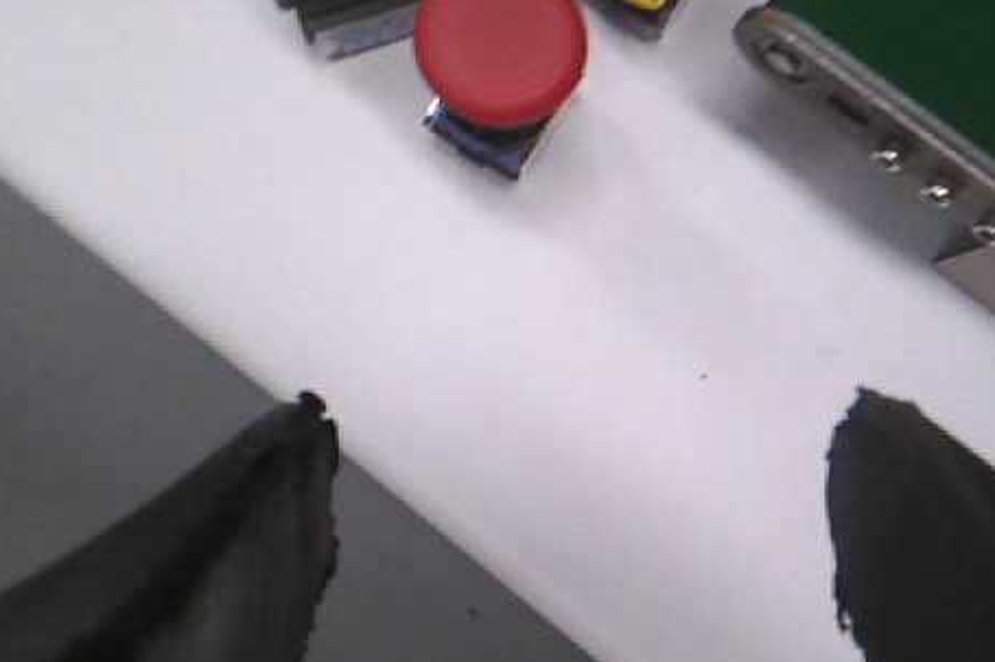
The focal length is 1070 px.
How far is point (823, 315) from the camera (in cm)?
30.1
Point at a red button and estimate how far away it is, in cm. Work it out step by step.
Pixel: (497, 31)
Edges: (414, 42), (584, 42)
Apparent span = 584 − 414 = 170 px
True span ≈ 3.7 cm
Distance = focal length × true span ÷ apparent span = 1070 × 3.7 ÷ 170 = 23.3 cm
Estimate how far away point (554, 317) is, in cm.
29.5
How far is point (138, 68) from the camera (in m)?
0.299
